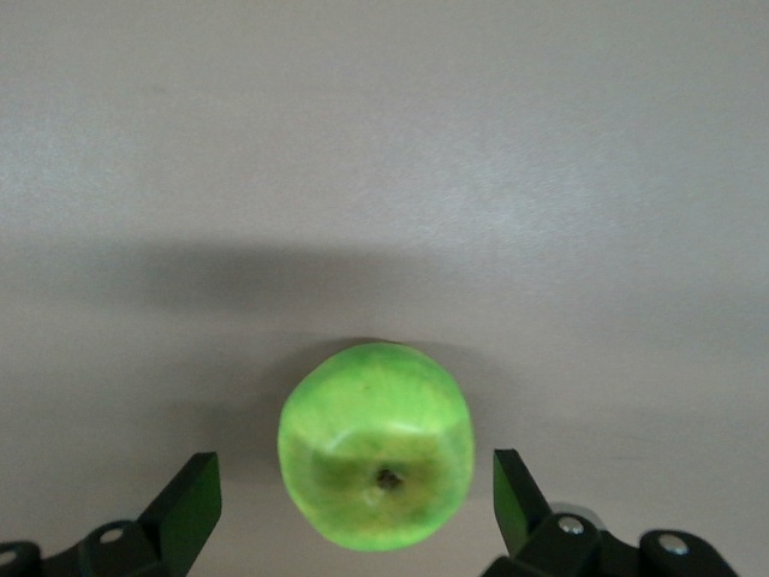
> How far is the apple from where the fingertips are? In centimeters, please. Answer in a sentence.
The apple is 1.0 centimetres away.
